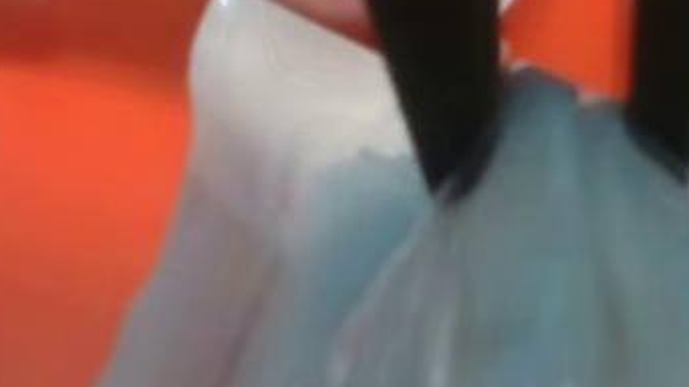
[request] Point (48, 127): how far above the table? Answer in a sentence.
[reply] Measured up from the table, point (48, 127) is at 0.0 cm.
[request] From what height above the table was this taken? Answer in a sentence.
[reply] The lens's height over the table is 14.0 cm.
